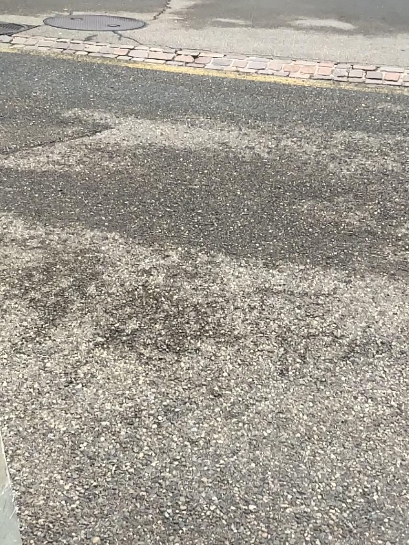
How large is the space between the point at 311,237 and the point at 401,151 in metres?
1.33

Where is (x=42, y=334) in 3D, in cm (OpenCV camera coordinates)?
(-58, 22, 275)

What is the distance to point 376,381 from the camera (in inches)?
101

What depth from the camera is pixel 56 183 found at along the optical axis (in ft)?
12.9

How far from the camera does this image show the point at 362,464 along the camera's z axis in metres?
2.22

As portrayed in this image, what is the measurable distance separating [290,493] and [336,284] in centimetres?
120

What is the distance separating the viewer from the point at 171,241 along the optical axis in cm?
341

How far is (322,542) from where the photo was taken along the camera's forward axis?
1961 millimetres

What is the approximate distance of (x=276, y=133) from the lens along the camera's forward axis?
4.70 metres

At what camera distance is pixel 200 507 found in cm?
206

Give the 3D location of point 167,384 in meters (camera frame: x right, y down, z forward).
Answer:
(-0.12, 0.37, 2.52)

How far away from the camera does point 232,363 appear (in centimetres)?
264

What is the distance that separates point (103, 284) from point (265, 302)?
651mm

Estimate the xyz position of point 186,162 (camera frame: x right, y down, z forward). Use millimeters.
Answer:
(-101, -611, 4240)

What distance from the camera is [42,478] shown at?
6.96 feet
